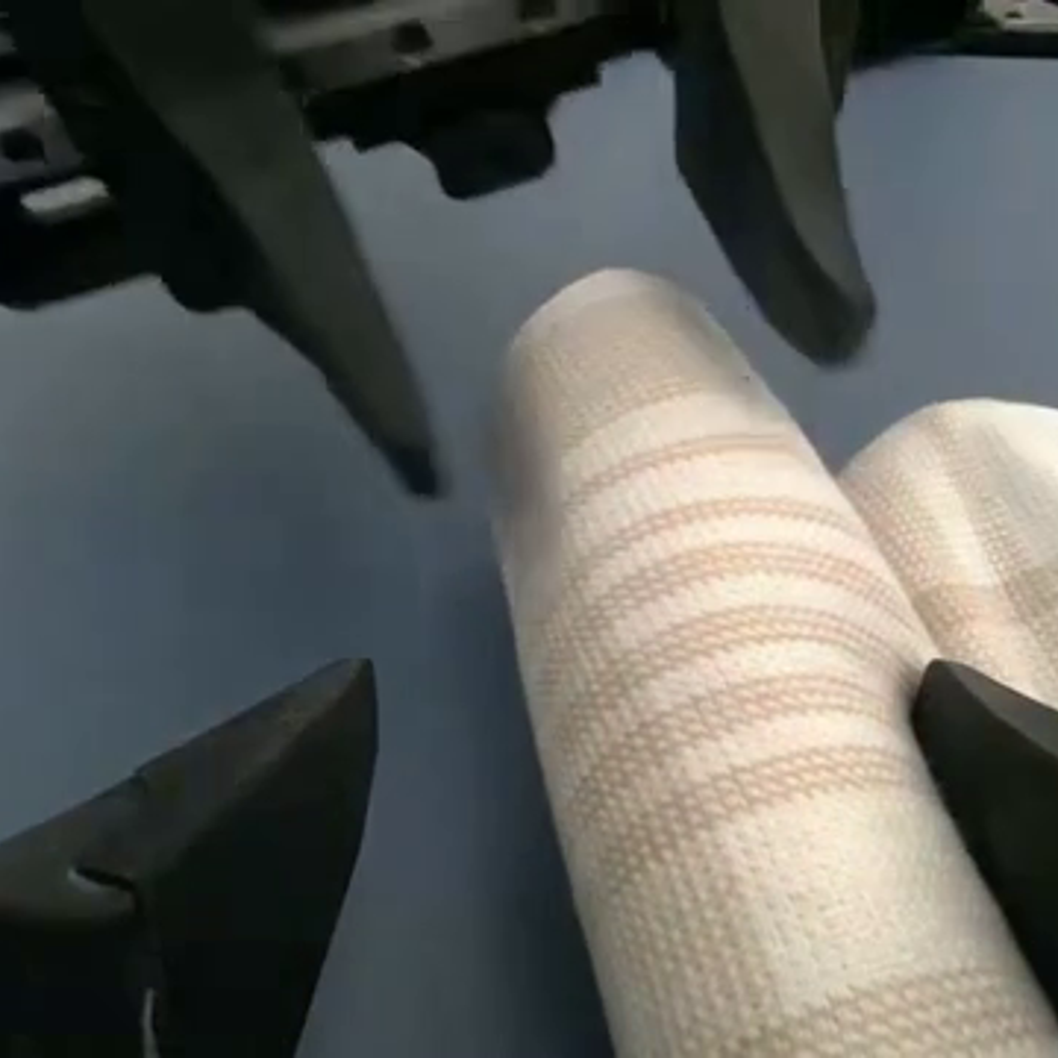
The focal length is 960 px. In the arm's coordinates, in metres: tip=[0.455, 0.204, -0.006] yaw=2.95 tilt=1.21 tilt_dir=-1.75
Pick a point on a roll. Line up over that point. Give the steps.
Roll: at (709, 677)
Spot straight below the gripper: (654, 695)
Error right in the picture ~ 0.004 m
Error up in the picture ~ -0.006 m
Picture right, in the arm's axes = (cos(yaw), sin(yaw)) = (cos(2.95), sin(2.95)) = (-0.982, 0.190)
Picture up, in the arm's axes = (-sin(yaw), cos(yaw)) = (-0.190, -0.982)
Move = error right * picture right + error up * picture up = 0.004 * (-0.982, 0.190) + (-0.006) * (-0.190, -0.982) = (-0.003, 0.007) m
Target = tip + move = (0.455, 0.204) + (-0.003, 0.007) = (0.452, 0.211) m
Distance to move = sqrt((-0.003)**2 + 0.007**2) = 0.008 m
Lined up already (within 0.02 m)? 0.008 < 0.02, so yes
